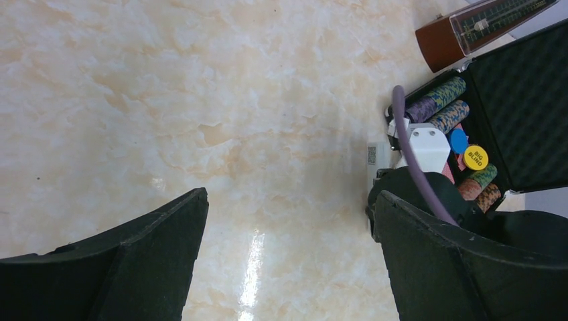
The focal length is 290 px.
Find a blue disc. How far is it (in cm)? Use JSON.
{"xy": [458, 138], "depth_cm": 56.5}
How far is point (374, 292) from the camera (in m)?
0.47
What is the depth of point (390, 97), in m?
0.52
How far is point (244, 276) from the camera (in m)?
0.38
